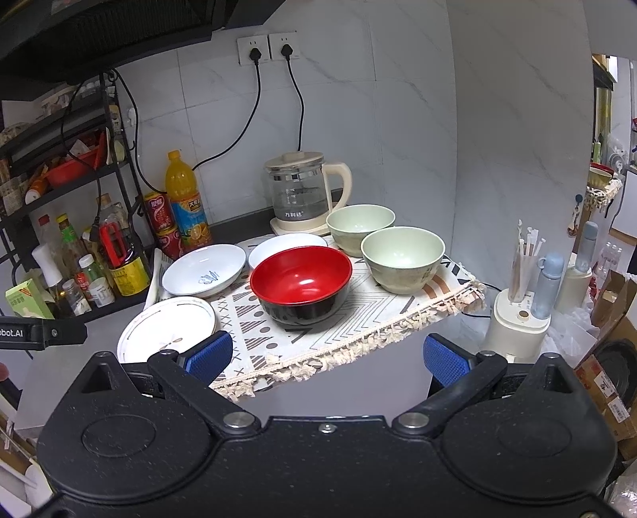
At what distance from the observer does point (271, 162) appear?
2.253ft

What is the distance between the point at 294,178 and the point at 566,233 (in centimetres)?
84.7

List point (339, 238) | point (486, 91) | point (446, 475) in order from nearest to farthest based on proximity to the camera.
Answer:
point (446, 475)
point (339, 238)
point (486, 91)

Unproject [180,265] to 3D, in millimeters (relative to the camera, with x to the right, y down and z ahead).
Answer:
(-336, 1, 630)

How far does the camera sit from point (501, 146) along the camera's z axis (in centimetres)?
84.8

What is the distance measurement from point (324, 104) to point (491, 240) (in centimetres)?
79.9

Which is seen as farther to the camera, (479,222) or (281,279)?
(479,222)

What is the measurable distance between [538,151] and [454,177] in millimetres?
413

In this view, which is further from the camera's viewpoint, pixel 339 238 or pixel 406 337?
pixel 339 238

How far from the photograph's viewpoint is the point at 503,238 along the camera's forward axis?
38.58 inches

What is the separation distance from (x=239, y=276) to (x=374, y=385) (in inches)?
13.78

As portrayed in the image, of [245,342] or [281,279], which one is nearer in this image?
[245,342]

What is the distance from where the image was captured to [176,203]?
639mm

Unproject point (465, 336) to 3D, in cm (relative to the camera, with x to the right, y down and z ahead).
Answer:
(51.6, 26.6, 100.0)

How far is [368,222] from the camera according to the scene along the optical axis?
677 mm

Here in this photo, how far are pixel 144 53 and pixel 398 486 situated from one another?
80.1cm

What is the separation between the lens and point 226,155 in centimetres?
71.9

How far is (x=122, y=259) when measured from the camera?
1.739 ft

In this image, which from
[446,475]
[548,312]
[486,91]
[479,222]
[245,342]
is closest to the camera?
[446,475]

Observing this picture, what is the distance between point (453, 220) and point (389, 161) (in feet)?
1.51

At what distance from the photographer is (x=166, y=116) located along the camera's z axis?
1.966 feet

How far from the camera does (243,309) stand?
0.52 meters

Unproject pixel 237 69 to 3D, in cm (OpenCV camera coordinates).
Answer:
(-23.0, -50.2, 62.0)
